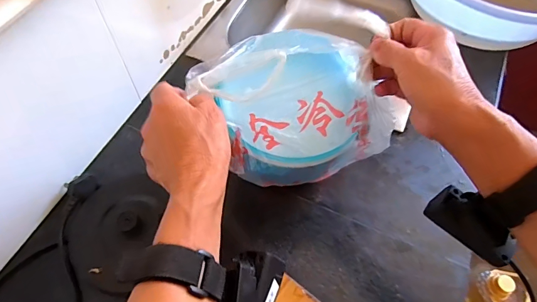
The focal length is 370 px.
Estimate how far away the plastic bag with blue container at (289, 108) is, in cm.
36.8
